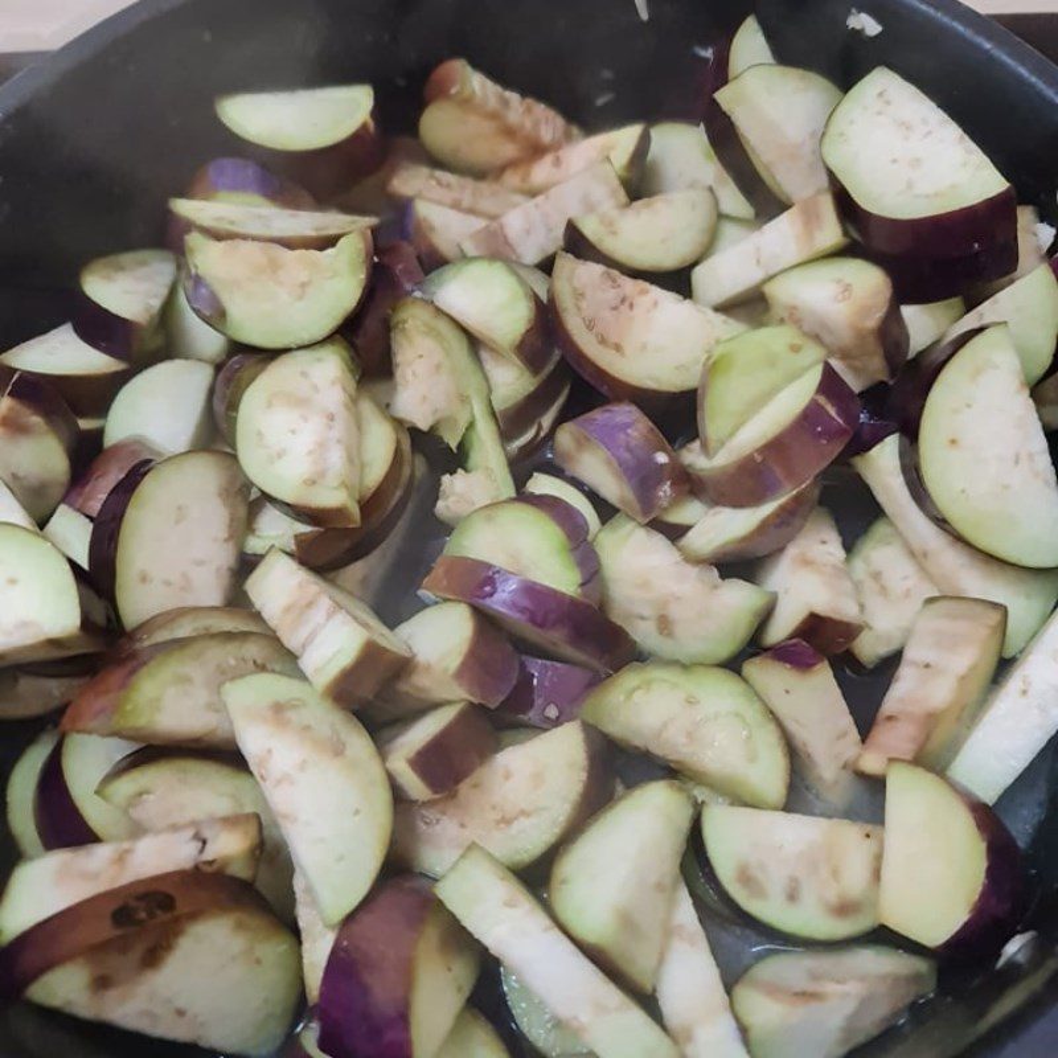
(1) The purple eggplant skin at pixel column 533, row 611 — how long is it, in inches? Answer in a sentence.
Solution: The real-world length of the purple eggplant skin at pixel column 533, row 611 comes to approximately 2.2 inches.
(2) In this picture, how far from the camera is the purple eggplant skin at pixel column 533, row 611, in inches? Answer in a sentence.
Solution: The distance from the camera to the purple eggplant skin at pixel column 533, row 611 is 16.7 inches.
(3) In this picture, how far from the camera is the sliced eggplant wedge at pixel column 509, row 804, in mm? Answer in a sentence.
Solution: Seen from the camera, the sliced eggplant wedge at pixel column 509, row 804 lies at a depth of 424 millimetres.
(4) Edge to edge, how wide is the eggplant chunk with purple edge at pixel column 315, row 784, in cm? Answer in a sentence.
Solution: From the image, the width of the eggplant chunk with purple edge at pixel column 315, row 784 is estimated at 2.8 centimetres.
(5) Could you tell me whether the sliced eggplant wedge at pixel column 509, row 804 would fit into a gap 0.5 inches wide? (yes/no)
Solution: No.
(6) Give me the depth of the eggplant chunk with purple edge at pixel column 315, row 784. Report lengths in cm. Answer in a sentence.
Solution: The eggplant chunk with purple edge at pixel column 315, row 784 sits 40.2 centimetres from the camera.
